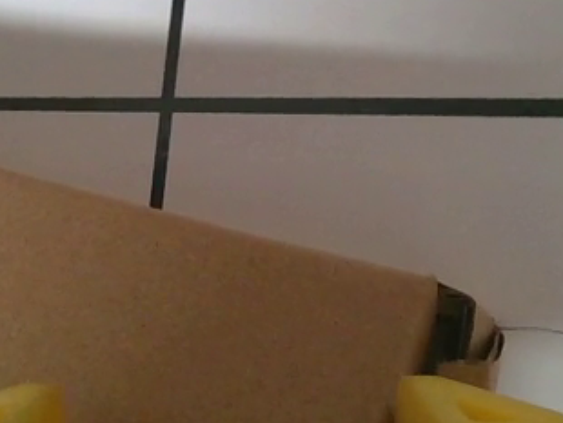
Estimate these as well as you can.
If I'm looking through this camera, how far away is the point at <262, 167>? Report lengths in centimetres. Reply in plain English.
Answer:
From the viewpoint of this photo, the point at <262, 167> is 17 centimeters away.
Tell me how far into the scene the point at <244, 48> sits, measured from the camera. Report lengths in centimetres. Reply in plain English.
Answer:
The camera sees the point at <244, 48> at a depth of 18 centimeters.
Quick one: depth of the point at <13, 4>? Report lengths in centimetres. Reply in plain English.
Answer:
The distance from the camera to the point at <13, 4> comes out to 20 centimeters.
